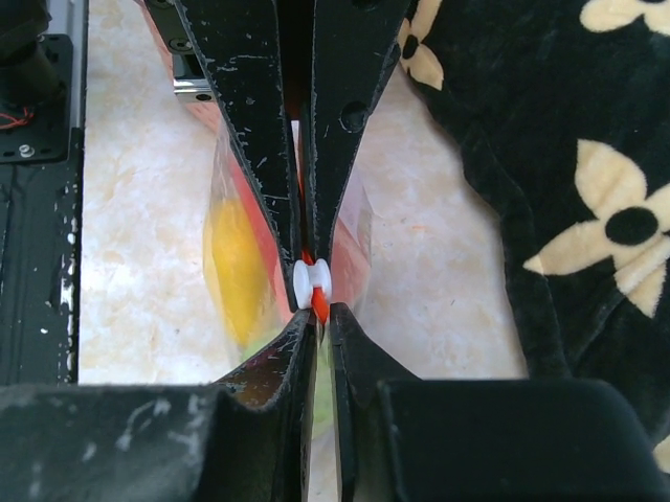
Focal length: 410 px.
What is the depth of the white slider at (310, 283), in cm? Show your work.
Real size ~ 1.3 cm
Endpoints: (293, 285), (330, 282)
Size in pixels = sqrt((330 - 293)**2 + (285 - 282)**2) = 37 px
Distance from the camera = focal length * real size / size in pixels = 410 * 1.3 / 37 = 14.4 cm
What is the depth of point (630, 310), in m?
0.308
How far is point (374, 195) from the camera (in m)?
0.474
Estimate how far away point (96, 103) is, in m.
0.488
